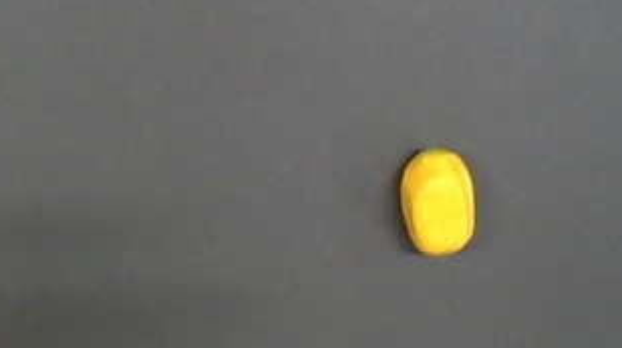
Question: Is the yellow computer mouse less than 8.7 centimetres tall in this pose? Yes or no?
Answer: Yes.

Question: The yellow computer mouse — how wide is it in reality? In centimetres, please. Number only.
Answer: 5.1

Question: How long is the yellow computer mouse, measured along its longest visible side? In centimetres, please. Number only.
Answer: 7.6

